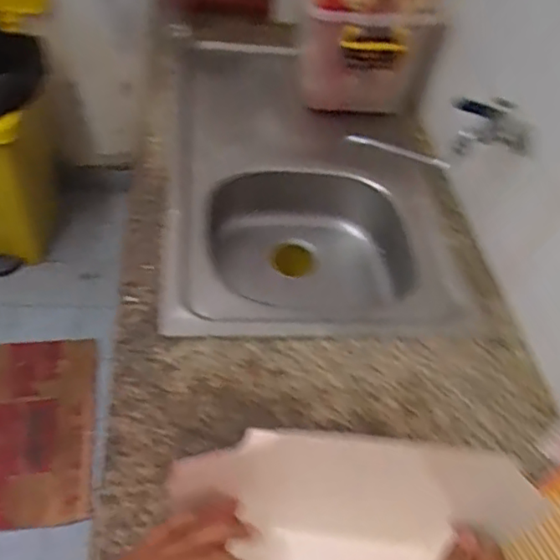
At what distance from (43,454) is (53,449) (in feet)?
0.096

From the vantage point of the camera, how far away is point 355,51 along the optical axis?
4.026ft

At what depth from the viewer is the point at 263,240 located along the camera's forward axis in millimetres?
1191

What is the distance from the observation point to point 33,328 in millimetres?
1965

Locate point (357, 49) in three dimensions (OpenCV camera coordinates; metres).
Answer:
(0.162, -0.485, 1.221)

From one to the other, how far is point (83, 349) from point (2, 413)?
35.8 centimetres

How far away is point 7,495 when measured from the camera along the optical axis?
1506 mm

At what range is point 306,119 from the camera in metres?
1.353

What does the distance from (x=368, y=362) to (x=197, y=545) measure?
0.472 metres

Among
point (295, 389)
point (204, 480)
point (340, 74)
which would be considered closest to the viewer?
point (204, 480)

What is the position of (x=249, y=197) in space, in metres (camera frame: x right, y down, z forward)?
(-0.061, -0.167, 1.181)

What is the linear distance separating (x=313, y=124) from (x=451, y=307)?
597 mm

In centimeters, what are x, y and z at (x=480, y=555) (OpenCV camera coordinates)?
(15.1, 20.8, 44.7)

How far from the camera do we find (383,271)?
1.189 m

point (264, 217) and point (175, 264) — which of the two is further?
point (264, 217)

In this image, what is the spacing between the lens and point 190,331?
0.848m

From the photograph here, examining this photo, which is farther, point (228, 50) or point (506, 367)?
point (228, 50)

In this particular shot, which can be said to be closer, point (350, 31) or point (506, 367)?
point (506, 367)

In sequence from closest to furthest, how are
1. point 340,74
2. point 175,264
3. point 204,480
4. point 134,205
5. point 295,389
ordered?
point 204,480 < point 295,389 < point 175,264 < point 134,205 < point 340,74

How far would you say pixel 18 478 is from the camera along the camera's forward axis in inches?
60.36

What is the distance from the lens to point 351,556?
0.502 m

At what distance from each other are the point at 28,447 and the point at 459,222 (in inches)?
49.12

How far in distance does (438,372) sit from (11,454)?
1218 millimetres
